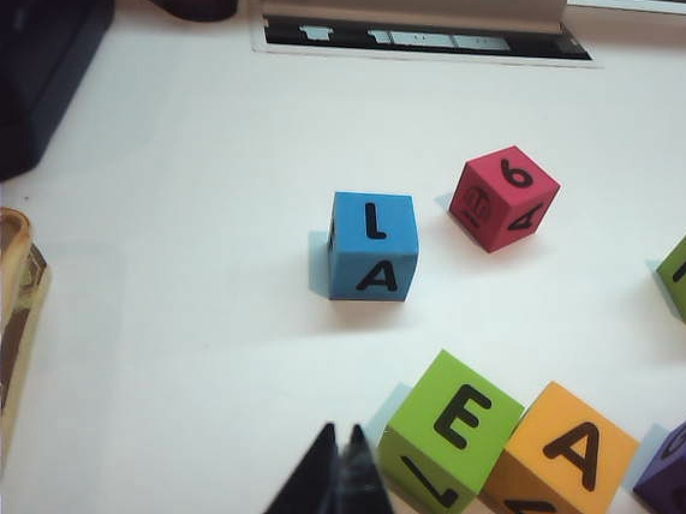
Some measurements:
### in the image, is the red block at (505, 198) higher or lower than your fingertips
higher

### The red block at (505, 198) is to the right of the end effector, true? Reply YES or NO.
YES

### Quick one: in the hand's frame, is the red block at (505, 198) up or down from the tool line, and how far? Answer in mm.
down by 84 mm

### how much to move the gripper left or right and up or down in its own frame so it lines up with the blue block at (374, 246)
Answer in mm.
left by 5 mm, then down by 87 mm

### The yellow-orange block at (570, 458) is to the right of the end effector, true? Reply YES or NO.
YES

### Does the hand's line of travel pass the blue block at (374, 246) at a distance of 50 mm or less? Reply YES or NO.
NO

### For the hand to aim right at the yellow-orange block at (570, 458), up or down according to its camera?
down

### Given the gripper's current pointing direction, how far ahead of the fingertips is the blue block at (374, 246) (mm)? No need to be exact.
211 mm

